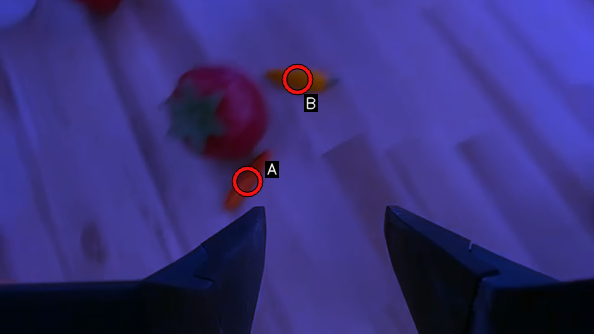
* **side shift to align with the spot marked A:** left by 5.3 centimetres
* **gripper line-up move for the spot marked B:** left by 1.5 centimetres, then up by 3.8 centimetres
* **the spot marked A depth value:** 22.8 centimetres
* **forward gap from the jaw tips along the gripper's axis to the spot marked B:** 15.3 centimetres
